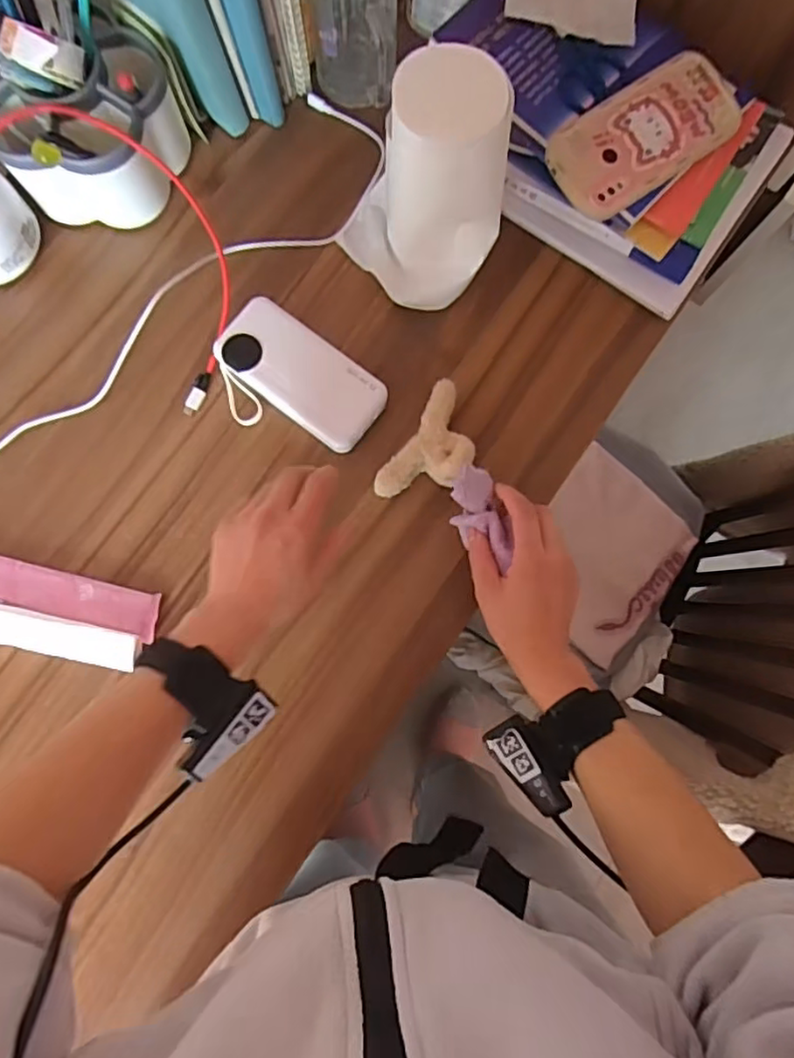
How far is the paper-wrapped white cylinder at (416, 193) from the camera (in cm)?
50.9
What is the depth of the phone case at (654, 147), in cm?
53.5
